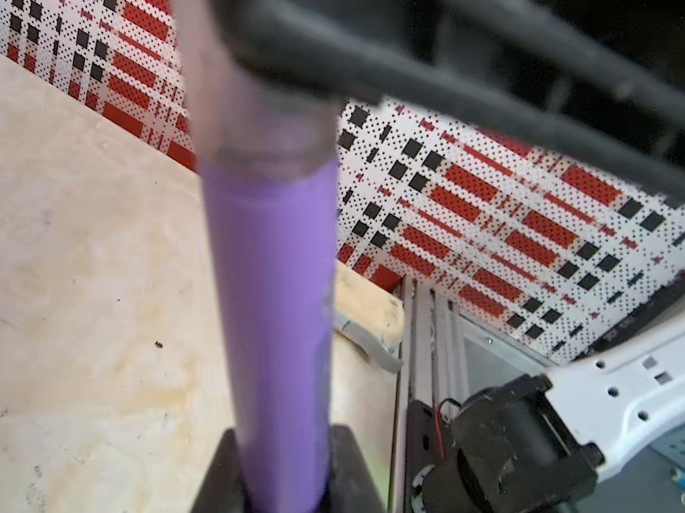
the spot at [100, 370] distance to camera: 31.7 cm
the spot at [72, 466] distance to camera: 27.1 cm
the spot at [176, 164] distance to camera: 53.3 cm
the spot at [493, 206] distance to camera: 59.8 cm
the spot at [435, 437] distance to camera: 44.7 cm
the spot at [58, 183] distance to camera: 40.6 cm
